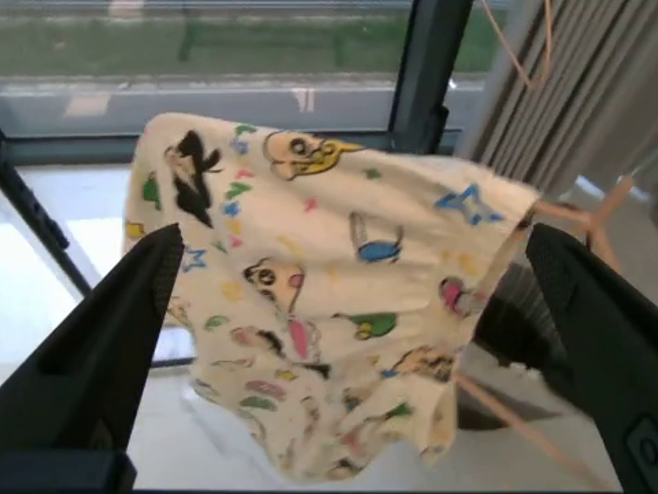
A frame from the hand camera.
Pixel (400, 77) appears at a camera distance of 1.51 meters.
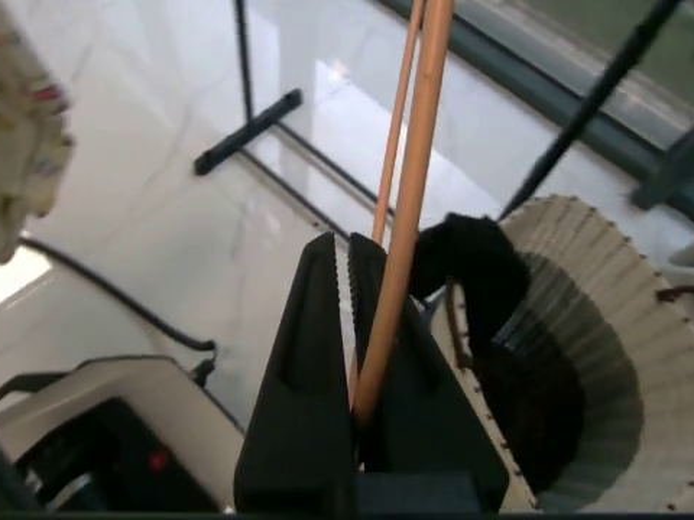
Pixel (184, 58) appears at a camera distance of 1.42 meters.
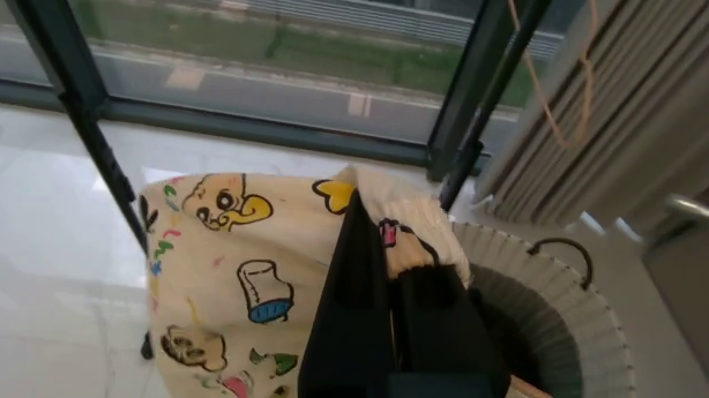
Pixel (550, 94) appears at a camera distance of 1.18 meters.
